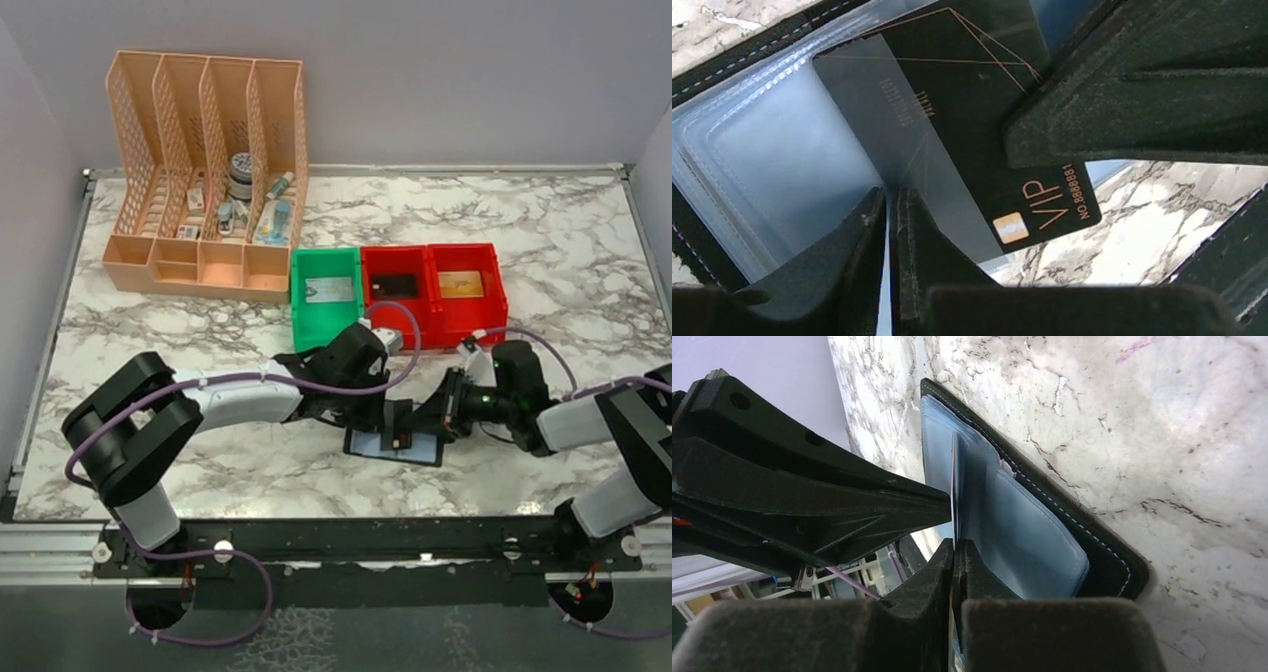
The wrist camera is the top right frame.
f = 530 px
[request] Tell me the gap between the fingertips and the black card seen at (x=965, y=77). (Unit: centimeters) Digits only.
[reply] 4.1
